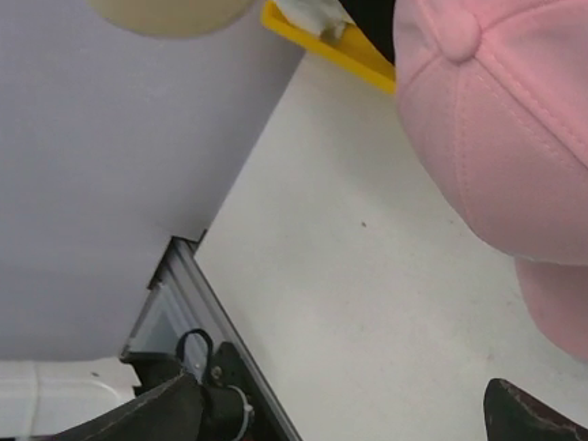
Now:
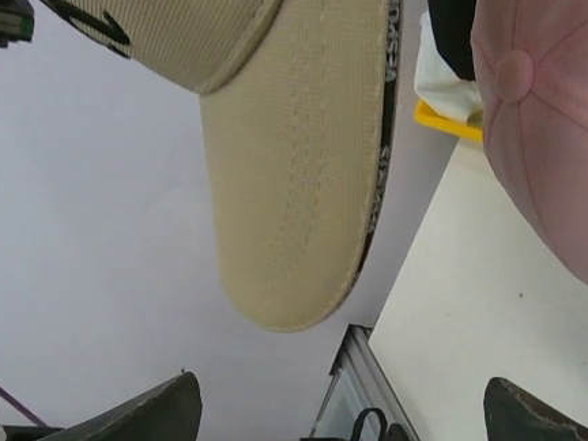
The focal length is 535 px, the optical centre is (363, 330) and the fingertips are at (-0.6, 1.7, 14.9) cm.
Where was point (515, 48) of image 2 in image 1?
[463, 7]
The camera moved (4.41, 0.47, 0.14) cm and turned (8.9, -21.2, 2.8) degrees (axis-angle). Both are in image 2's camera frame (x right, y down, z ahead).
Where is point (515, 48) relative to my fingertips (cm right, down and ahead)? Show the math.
In image 1: (463, 7)
Lens distortion: small
With the camera's turn undone = (463, 7) rotated by (-8.9, 21.2, -2.8) degrees = (659, 67)
Shift in x = 659 - 515 = 144 px
Pixels from centre = 659 - 363 = 296 px
Depth = (focal length * move right - pixels from centre * move ahead) / shift = (535 * 4.41 - 296 * 0.14) / 144 = (2359.35 - 41.44) / 144 = 2317.91 / 144 = 16.1 cm
Right of the camera = (x - centre x) * depth / focal length = (515 - 363) * 16.1 / 535 = 4.6 cm
Down from the camera = (y - centre y) * depth / focal length = (48 - 330) * 16.1 / 535 = -8.5 cm
From the fingertips = (right, down, depth) - fingertips = (4.6, -8.5, 16.1) - (-0.6, 1.7, 14.9) = (5.2, -10.2, 1.2) cm
Between the fingers? no
